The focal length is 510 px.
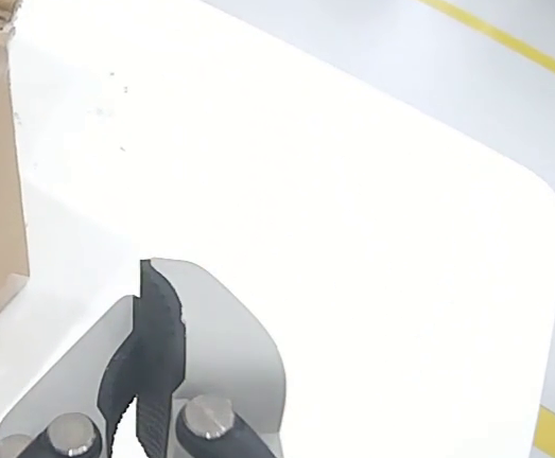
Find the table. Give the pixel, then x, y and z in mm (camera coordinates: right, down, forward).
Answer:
(335,206), at (39, -16, 397)

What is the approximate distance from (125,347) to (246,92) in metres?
0.37

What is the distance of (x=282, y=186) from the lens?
1.287ft

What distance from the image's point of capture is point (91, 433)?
0.07 m

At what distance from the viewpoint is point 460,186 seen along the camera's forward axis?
1.493 feet

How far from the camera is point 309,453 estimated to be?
10.85 inches

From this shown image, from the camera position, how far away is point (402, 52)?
182.7 cm

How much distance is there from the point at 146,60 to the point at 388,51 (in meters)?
1.51

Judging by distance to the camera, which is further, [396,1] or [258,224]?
[396,1]

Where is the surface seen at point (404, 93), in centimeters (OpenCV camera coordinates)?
(35.8, -39.3, 168.7)

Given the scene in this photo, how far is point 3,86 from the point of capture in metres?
0.17

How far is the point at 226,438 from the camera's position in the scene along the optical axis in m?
0.08

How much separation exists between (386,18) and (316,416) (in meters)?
1.86

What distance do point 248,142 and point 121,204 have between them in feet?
0.39

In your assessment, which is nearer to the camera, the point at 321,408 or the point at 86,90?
the point at 321,408

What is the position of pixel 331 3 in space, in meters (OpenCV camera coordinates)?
(0.163, -0.749, 1.884)

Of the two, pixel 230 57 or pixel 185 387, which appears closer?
pixel 185 387

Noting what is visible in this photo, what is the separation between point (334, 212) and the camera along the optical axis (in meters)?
0.39
